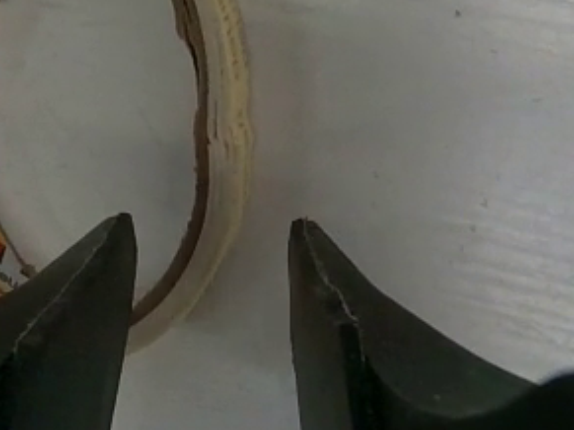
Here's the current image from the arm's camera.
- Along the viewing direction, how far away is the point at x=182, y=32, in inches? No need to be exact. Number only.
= 6
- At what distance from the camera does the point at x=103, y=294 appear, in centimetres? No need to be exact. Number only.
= 12
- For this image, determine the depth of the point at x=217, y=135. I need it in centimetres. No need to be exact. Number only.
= 15
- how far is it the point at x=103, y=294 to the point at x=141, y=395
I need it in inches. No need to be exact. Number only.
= 3
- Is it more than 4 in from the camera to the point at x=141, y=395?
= Yep.
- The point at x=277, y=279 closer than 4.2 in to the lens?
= Nope.
